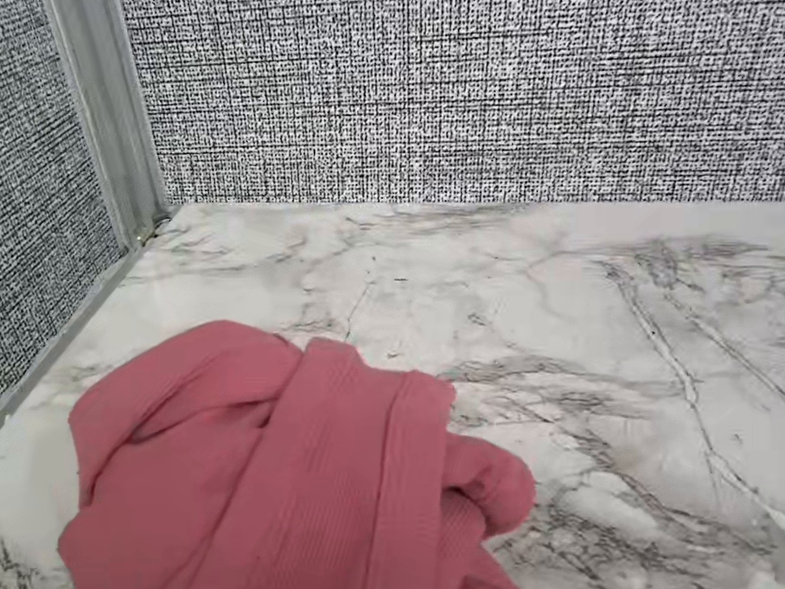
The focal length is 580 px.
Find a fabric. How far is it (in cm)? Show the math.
Position in the image: (281, 528)
Opposite edges: (63, 561), (496, 561)
Apparent size = 496 - 63 = 433 px
True size ≈ 14.8 cm
Depth = focal length × true size / apparent size = 580 × 14.8 / 433 = 19.8 cm
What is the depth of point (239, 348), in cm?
24.4
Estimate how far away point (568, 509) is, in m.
0.241
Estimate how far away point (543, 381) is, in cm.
30.0
